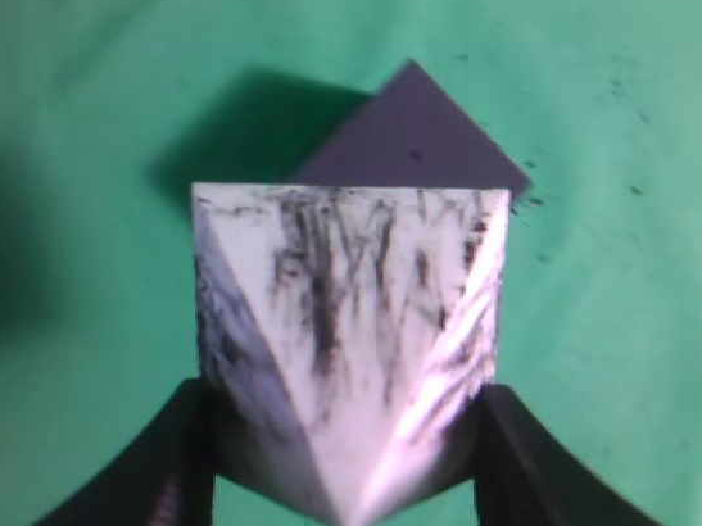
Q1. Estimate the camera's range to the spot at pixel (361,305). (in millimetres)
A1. The camera is 96 mm from the spot at pixel (361,305).

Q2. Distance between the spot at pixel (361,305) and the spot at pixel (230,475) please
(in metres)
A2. I get 0.038 m.

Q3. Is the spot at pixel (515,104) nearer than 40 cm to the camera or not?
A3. Yes.

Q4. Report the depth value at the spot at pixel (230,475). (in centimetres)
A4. Depth: 10.6 cm.

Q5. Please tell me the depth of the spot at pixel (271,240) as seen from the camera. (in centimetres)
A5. Maybe 9.9 cm.

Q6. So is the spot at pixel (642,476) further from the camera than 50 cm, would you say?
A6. No.

